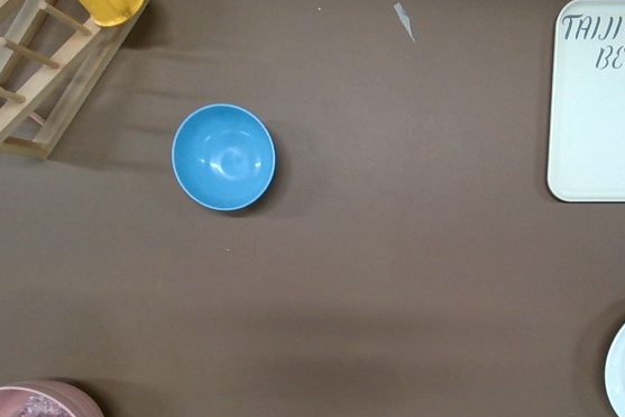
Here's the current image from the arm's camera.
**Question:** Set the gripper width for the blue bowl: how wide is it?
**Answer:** around 5.2 inches

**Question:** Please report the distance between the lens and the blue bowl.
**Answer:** around 23.4 inches

